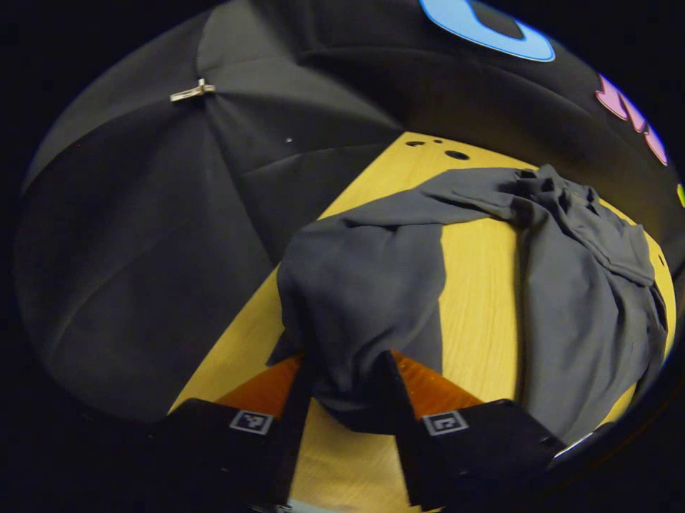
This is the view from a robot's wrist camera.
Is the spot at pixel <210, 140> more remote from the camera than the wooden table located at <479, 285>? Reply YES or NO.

YES

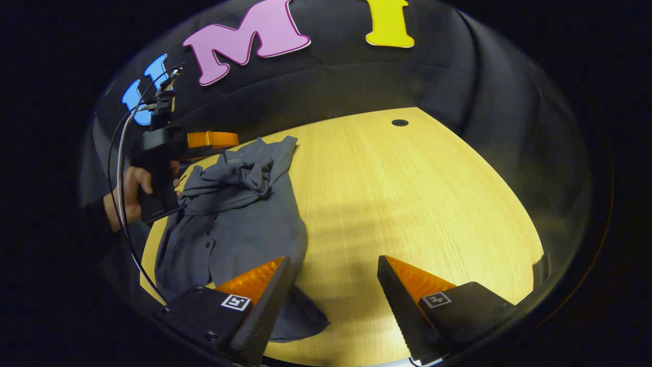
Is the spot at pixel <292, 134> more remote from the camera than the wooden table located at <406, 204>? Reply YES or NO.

YES

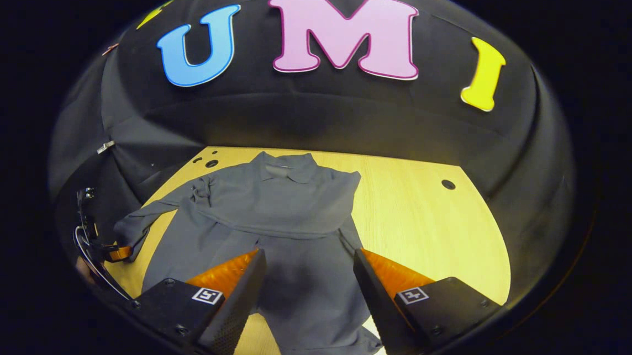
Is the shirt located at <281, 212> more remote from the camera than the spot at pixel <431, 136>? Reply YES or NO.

NO

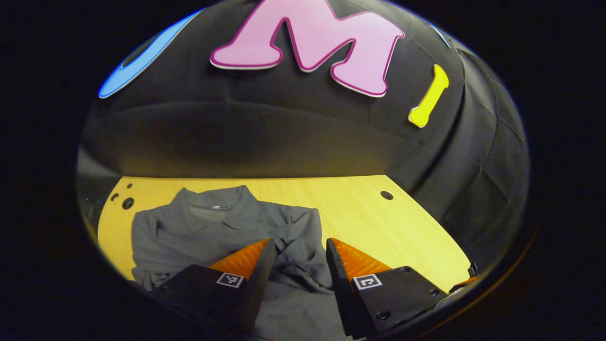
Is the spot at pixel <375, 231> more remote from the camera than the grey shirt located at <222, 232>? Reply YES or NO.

YES

